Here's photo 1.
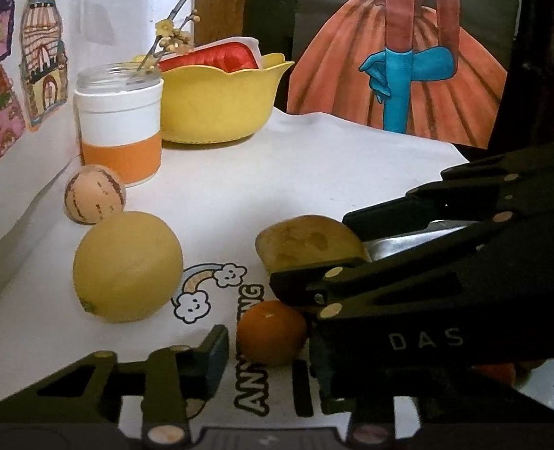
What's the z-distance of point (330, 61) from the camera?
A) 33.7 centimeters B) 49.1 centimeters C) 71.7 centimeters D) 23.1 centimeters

C

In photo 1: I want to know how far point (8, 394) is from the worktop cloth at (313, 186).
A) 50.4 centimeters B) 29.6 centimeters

B

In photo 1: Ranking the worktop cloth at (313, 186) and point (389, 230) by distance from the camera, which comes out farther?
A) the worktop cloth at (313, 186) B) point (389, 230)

A

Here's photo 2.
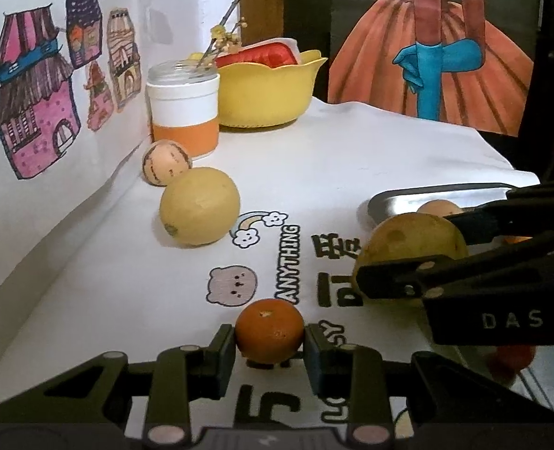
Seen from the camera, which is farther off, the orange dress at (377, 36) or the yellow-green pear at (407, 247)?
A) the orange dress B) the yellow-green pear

A

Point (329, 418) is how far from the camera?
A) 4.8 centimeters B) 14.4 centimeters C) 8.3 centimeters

B

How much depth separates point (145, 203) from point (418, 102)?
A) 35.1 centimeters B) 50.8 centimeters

B

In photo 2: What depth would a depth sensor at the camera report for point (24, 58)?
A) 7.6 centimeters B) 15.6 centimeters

B

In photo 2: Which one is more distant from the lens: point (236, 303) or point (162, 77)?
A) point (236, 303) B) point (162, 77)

B

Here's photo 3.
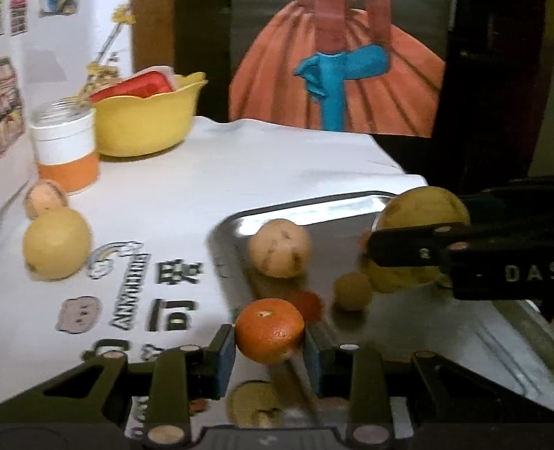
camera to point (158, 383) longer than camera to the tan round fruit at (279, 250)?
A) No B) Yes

A

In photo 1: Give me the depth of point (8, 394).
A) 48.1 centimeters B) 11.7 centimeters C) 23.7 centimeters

B

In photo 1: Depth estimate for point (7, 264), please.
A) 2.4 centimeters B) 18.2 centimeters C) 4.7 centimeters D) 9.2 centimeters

B

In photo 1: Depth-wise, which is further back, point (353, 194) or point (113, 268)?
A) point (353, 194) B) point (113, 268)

A

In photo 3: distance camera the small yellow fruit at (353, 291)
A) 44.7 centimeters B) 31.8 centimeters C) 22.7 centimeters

C

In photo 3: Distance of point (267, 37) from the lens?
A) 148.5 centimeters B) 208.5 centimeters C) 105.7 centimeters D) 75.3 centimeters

D

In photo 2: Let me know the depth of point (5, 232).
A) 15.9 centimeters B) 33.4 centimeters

A

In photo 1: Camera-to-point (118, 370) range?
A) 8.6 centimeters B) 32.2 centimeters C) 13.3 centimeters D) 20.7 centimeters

A

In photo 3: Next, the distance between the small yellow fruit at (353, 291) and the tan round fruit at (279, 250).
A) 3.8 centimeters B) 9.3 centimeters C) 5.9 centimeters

C

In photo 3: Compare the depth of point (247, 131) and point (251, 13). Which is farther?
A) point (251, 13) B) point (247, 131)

A

